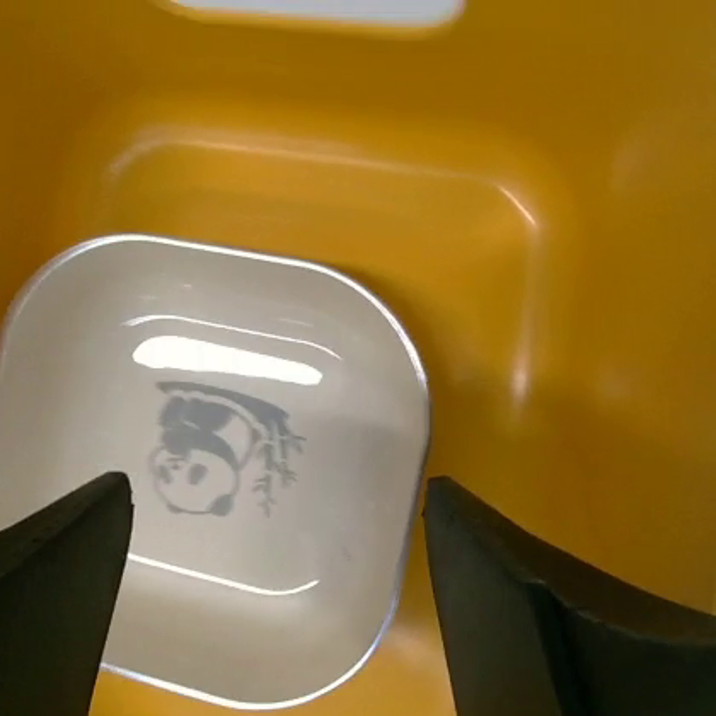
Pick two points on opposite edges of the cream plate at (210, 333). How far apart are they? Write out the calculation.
Physical size ≈ 14.1 cm
Edges: (159, 685), (238, 253)
Apparent size = √((238 - 159)² + (685 - 253)²) = 439 px
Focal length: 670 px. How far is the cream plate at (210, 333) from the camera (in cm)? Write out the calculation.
Depth = focal length · physical size / apparent size = 670 · 14.1 / 439 = 21.5 cm
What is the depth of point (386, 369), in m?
0.209
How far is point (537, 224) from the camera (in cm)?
21.8
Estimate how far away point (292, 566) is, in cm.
23.7
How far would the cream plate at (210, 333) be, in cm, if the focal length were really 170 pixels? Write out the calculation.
Depth = focal length · physical size / apparent size = 170 · 14.1 / 439 = 5.5 cm
